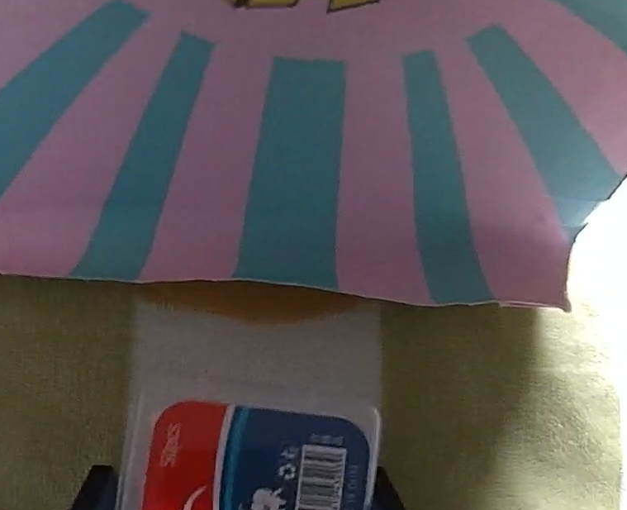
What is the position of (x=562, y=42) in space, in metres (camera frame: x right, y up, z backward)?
(0.043, 0.037, -0.074)

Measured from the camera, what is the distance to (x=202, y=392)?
4.73 inches

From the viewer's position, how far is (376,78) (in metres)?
0.082

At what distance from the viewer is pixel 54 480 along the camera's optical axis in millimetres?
106

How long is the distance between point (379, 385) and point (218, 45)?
0.089m

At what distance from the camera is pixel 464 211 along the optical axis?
0.108 metres

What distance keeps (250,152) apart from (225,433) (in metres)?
0.055

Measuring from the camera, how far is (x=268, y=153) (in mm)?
96

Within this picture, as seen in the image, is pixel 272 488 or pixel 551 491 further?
pixel 551 491

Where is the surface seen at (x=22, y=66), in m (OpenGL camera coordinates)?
(-0.048, 0.035, -0.074)

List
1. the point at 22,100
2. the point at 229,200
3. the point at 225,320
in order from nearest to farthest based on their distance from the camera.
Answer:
the point at 22,100 < the point at 229,200 < the point at 225,320

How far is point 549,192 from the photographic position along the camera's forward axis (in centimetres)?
10.3

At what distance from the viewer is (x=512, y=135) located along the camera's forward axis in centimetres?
9.1

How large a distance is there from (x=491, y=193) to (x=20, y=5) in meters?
0.095

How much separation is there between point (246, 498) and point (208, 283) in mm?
61

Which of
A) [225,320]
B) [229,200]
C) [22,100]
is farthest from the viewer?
[225,320]

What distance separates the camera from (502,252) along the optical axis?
11.8 cm

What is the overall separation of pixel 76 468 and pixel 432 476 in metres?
0.090

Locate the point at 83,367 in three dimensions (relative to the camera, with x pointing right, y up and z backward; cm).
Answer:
(-6.0, -2.8, -12.0)

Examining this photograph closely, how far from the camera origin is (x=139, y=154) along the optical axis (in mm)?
94

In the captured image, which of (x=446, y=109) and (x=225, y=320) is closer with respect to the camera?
(x=446, y=109)
